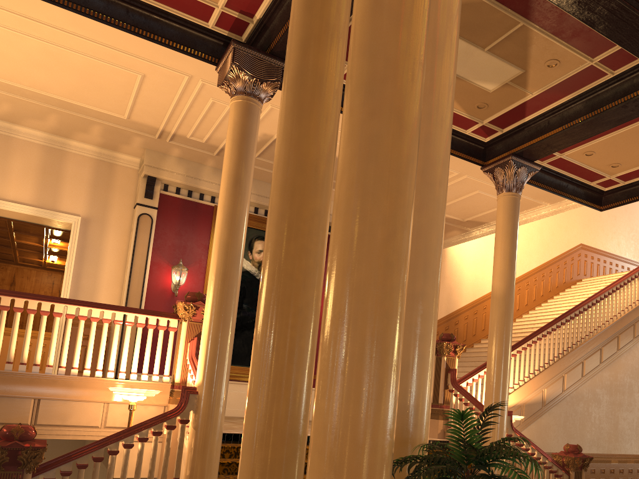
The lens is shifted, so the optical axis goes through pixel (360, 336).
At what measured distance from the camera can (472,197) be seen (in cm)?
1104

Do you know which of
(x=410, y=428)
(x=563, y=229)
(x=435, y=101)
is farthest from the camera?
(x=563, y=229)

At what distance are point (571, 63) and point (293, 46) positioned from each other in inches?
183

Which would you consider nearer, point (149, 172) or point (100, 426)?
point (100, 426)

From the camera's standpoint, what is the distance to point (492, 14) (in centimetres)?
571

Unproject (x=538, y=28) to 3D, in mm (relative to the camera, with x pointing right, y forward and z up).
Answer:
(1858, 5851, 3321)

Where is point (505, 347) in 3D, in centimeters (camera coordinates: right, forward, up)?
(212, 805, -17)

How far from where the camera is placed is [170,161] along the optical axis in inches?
399

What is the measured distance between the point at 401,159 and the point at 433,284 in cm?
122

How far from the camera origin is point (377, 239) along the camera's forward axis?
2174 mm

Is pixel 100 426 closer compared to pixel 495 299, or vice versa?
pixel 100 426

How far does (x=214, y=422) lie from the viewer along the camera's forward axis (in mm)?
5788

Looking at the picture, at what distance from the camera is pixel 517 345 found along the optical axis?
1006 cm

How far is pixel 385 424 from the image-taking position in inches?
84.4

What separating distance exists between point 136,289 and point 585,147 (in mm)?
8003

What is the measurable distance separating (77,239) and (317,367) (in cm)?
918

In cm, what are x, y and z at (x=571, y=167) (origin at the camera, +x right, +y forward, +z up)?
(348, 910, 283)

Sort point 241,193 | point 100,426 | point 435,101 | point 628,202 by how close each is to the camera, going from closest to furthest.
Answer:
1. point 435,101
2. point 241,193
3. point 100,426
4. point 628,202

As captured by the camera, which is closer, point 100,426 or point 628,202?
point 100,426

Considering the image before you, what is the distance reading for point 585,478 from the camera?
10.9 m

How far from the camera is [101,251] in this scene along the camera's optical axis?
10032 mm

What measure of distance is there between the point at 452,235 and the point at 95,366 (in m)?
8.58

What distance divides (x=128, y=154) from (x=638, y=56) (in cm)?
863
